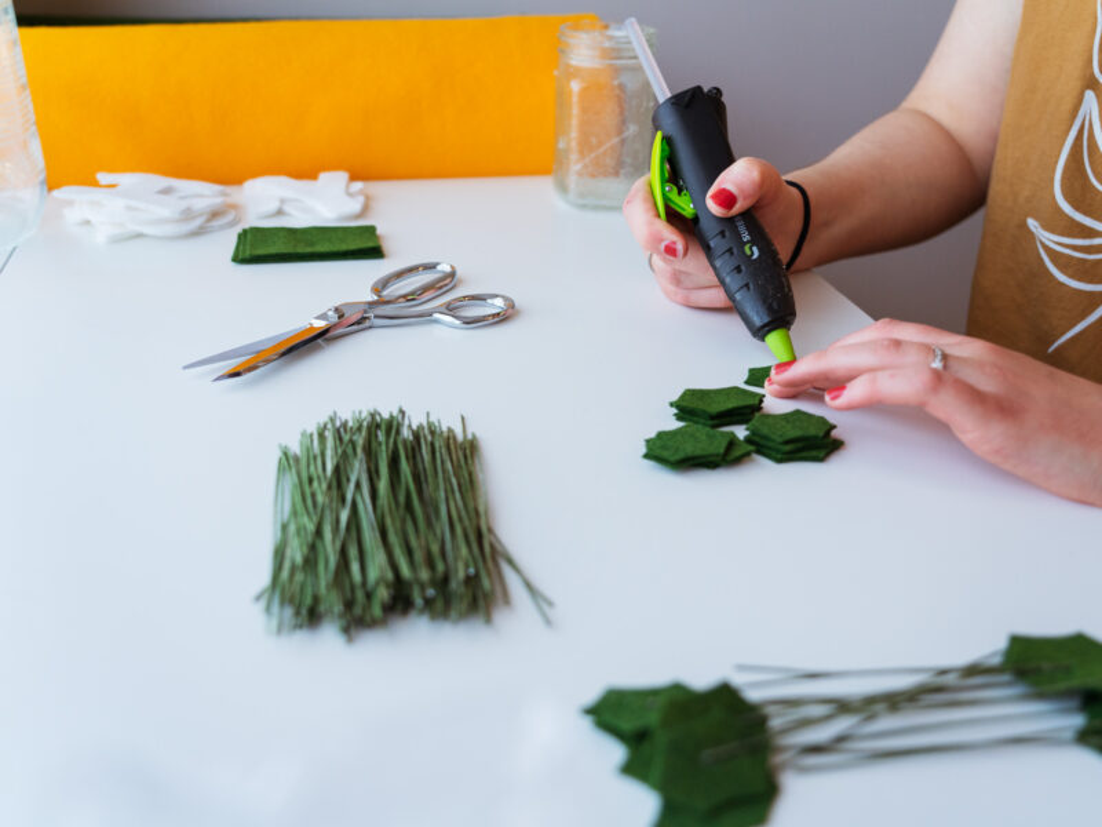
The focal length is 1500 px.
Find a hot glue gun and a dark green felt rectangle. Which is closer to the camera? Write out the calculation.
Hot glue gun: at (693, 181), depth ≈ 90.5 cm
Dark green felt rectangle: at (306, 244), depth ≈ 103.0 cm
Depths: 90.5 < 103.0
Answer: hot glue gun
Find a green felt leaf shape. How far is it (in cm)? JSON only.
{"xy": [705, 740], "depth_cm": 60.5}
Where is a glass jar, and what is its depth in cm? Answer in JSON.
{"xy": [601, 115], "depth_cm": 113.6}
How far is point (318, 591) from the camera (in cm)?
67.0
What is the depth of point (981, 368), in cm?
77.7
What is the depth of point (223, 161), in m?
1.195
